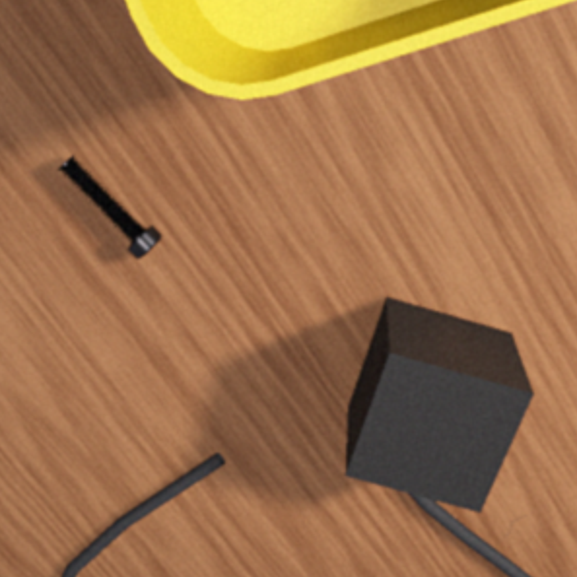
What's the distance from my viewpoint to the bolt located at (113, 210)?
23.2 cm.
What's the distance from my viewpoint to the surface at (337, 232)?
23.6 cm.
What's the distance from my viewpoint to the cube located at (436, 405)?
21.3 cm.
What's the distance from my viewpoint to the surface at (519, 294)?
23.9 cm.
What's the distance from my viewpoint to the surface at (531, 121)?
22.3 cm.
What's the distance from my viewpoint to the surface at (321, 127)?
22.7 cm.
